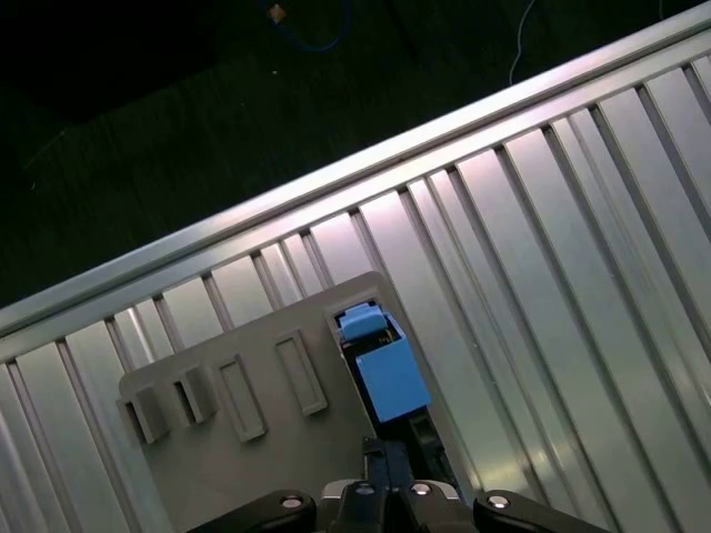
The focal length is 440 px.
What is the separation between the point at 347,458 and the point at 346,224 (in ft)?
0.547

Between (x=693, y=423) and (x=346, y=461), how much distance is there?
0.256m

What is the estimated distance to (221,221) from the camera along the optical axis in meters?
0.324

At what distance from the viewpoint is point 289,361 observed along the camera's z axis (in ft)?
1.000

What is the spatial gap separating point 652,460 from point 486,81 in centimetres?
103.4

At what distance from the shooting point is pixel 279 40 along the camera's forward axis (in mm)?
1144

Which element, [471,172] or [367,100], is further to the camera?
[367,100]

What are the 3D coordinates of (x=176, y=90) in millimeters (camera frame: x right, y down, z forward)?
(-467, -470, 1129)

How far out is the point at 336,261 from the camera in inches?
12.78

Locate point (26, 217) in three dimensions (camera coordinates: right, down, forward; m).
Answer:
(-0.843, -0.140, 1.109)

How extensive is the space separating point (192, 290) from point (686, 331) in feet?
1.200

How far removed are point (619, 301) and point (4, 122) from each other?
1415 millimetres

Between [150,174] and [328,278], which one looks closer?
[328,278]

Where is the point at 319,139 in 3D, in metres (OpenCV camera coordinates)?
(-0.094, -0.337, 1.117)

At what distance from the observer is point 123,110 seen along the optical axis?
1.123 meters

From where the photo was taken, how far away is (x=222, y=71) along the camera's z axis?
1136 millimetres

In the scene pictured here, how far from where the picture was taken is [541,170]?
1.078ft

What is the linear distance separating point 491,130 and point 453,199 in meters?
0.060

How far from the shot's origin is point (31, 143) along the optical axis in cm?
111.7

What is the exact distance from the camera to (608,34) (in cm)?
114.0
